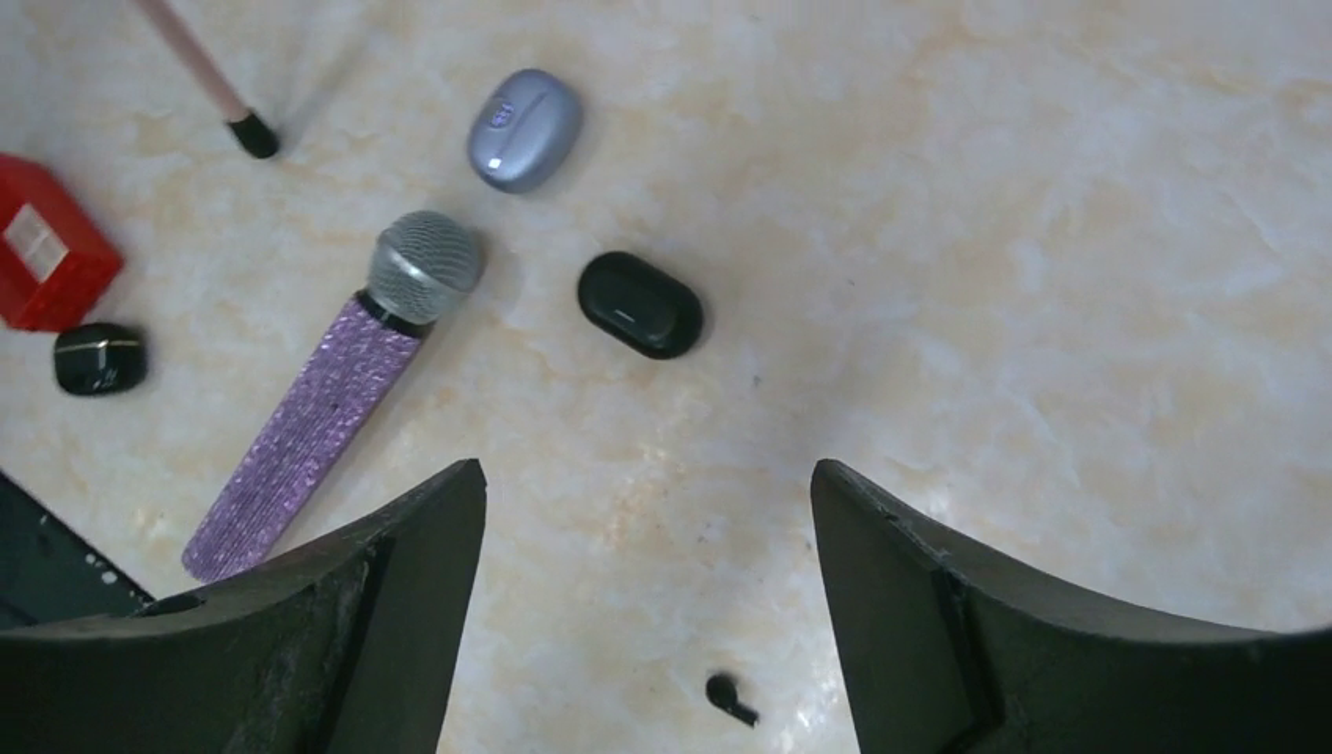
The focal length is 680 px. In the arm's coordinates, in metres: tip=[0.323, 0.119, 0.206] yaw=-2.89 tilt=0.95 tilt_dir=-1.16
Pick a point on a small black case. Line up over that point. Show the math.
Small black case: pixel (640, 305)
Where the gripper would land: (734, 447)
Error right in the image ≈ -0.043 m
Error up in the image ≈ 0.067 m
Image right, in the arm's axes = (cos(yaw), sin(yaw)) = (cos(-2.89), sin(-2.89)) = (-0.969, -0.249)
Image up, in the arm's axes = (-sin(yaw), cos(yaw)) = (0.249, -0.969)
Move = error right × image right + error up × image up = -0.043 × (-0.969, -0.249) + 0.067 × (0.249, -0.969) = (0.058, -0.054) m
Goal = tip + move = (0.323, 0.119) + (0.058, -0.054) = (0.381, 0.065) m
Distance to move = √(0.058² + (-0.054)²) = 0.079 m
Lined up already (within 0.02 m)? 0.079 ≥ 0.02, so no
